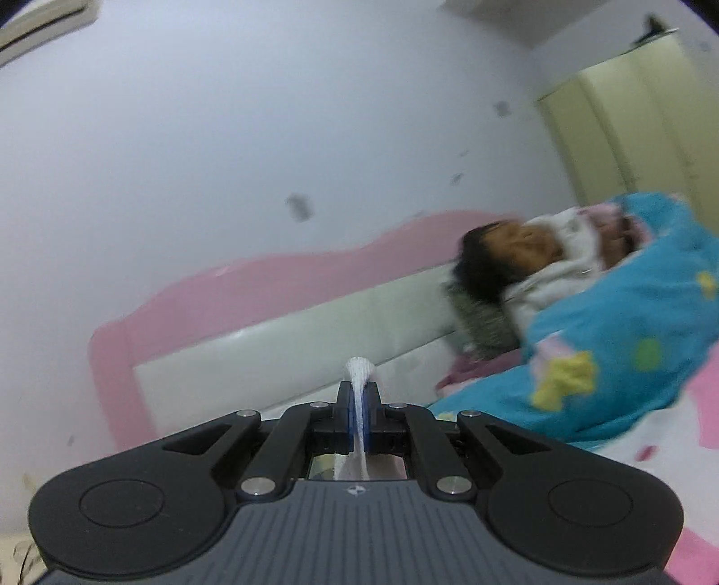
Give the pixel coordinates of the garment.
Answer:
(358, 374)

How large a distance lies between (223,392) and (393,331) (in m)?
0.431

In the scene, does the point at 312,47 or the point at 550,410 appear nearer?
the point at 550,410

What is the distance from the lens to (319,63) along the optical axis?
87.2cm

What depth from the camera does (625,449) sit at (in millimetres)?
230

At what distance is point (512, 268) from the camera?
25.76 inches

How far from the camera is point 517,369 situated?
1.408 ft

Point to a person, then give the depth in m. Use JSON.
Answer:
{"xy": [539, 270], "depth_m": 0.626}

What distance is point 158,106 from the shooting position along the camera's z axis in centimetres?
68.6

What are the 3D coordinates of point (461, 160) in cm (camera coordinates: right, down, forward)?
(35.4, -53.0, 105.6)

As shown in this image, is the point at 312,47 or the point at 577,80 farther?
the point at 577,80

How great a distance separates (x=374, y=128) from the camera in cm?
93.3

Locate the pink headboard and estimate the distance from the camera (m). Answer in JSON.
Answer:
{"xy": [270, 288], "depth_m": 0.766}

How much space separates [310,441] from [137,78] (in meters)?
1.136

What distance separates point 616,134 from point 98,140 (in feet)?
6.603

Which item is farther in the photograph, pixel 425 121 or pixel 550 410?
pixel 425 121

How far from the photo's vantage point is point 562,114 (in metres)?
1.265

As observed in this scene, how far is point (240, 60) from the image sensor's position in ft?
2.538

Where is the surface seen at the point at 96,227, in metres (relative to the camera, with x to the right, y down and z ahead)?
(-0.666, -0.213, 0.629)

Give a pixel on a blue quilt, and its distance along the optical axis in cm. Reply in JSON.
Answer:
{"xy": [629, 351], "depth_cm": 31.5}

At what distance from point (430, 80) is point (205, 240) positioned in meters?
1.002
